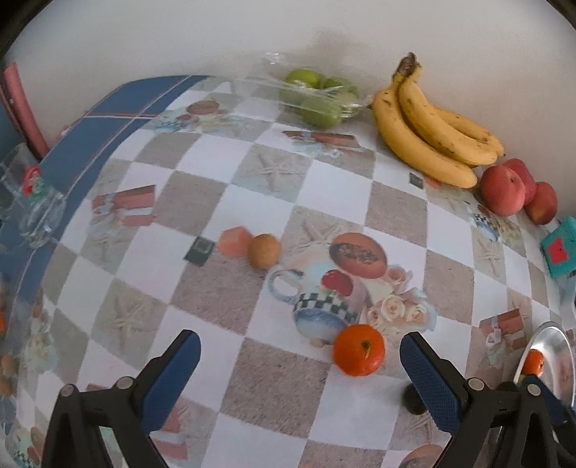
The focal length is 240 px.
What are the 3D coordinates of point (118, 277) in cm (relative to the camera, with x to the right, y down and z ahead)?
(-15.5, 3.4, 17.6)

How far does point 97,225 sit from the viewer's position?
0.657 feet

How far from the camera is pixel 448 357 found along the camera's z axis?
15.6cm

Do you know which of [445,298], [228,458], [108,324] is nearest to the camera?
[228,458]

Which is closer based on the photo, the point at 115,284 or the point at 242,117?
the point at 115,284

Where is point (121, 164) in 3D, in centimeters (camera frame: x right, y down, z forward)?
(-20.5, -9.2, 23.7)

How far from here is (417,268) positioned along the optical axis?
19.7 cm

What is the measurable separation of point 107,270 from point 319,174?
0.230 meters

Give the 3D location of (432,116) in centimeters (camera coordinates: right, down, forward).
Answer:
(16.8, -14.6, 22.4)

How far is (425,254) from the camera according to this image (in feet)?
0.671

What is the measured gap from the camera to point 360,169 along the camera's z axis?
0.824 feet

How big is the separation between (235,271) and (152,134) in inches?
9.01

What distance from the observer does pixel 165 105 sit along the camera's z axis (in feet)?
1.040

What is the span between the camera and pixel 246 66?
348 mm

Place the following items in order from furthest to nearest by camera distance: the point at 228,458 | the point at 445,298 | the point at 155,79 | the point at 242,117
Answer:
the point at 155,79, the point at 242,117, the point at 445,298, the point at 228,458

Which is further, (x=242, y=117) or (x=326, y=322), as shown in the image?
(x=242, y=117)

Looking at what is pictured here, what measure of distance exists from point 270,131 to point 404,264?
0.702 ft

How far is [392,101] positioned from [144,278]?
331 millimetres

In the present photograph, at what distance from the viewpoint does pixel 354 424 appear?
131 mm

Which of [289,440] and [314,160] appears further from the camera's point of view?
[314,160]

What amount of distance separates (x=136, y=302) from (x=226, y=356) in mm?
91

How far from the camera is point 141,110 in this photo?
1.033 feet

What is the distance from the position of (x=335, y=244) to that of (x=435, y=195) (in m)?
0.151
